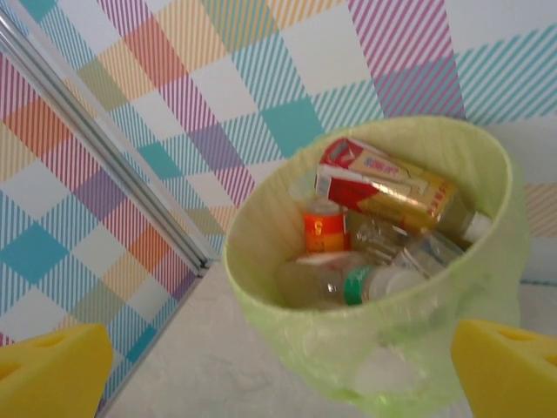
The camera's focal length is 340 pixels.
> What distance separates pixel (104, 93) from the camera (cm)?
64.4 cm, roughly.
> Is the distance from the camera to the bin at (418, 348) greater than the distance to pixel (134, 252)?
no
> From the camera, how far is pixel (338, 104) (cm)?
About 44.1 cm.
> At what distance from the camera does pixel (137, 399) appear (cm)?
It's roughly 64.9 cm from the lens.
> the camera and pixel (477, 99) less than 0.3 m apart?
no
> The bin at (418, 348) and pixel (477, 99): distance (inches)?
Around 10.9 in.
